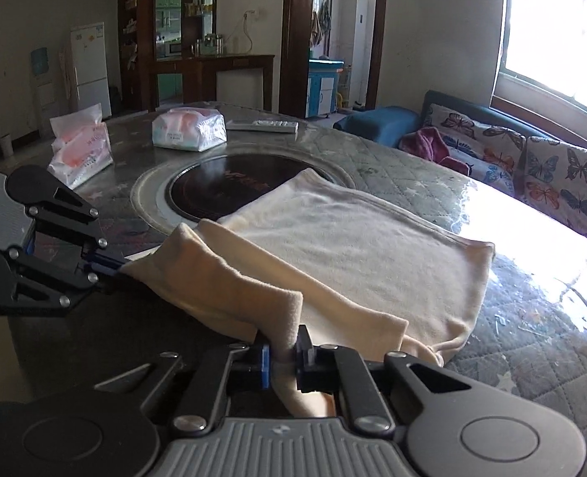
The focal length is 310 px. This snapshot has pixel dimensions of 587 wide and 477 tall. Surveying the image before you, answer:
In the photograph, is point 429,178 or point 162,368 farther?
point 429,178

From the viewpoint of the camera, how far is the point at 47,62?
104.39 inches

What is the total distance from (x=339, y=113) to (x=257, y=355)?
4.079 m

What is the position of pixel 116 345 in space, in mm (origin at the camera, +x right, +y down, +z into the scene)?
(-137, 81, 203)

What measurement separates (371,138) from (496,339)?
47.42 inches

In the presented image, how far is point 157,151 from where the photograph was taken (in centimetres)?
54.3

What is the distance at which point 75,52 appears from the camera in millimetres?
2672

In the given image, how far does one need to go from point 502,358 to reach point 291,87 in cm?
267.4

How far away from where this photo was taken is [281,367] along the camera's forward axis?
13.1 centimetres

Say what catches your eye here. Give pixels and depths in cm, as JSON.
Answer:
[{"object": "cream garment", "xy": [365, 252], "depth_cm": 31.2}]

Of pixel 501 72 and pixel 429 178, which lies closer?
pixel 429 178

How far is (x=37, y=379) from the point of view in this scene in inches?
6.37

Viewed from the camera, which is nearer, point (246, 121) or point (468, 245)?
point (468, 245)

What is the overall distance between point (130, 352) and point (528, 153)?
6.271 feet

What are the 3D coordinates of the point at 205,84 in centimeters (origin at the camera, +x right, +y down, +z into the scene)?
(-60.8, -110.0, 196.8)

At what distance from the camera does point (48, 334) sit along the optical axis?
7.78 inches

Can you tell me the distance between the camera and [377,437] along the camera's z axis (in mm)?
52

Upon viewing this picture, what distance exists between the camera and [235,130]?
0.655 meters
